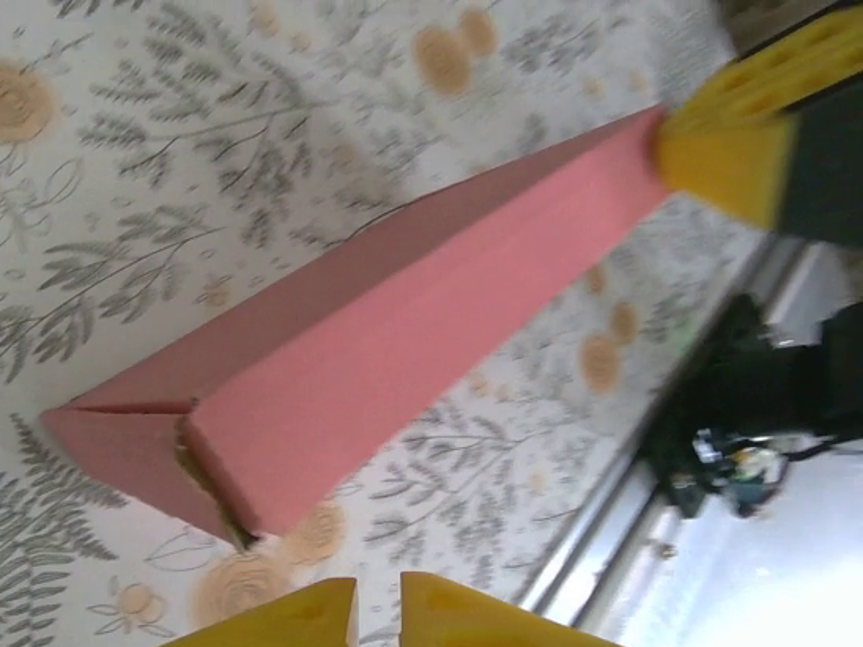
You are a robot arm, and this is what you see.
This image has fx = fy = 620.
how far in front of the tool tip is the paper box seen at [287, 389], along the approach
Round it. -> Around 3 cm forward.
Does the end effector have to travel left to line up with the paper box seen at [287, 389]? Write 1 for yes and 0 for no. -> 1
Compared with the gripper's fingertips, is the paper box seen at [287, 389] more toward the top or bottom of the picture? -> The paper box seen at [287, 389] is closer to the top edge than the gripper's fingertips.
